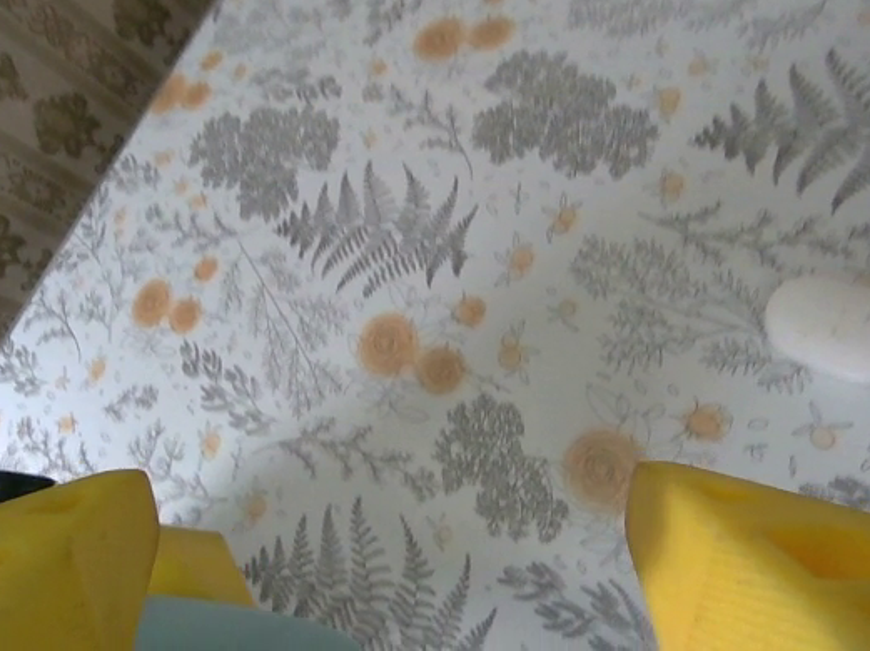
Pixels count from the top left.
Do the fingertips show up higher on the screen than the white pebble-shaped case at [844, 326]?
No.
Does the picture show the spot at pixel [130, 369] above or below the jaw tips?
Above.
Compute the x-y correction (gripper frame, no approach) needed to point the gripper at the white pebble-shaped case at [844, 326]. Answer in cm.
20.3 cm to the right and 7.9 cm down.
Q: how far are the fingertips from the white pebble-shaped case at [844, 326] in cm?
About 27.8 cm.
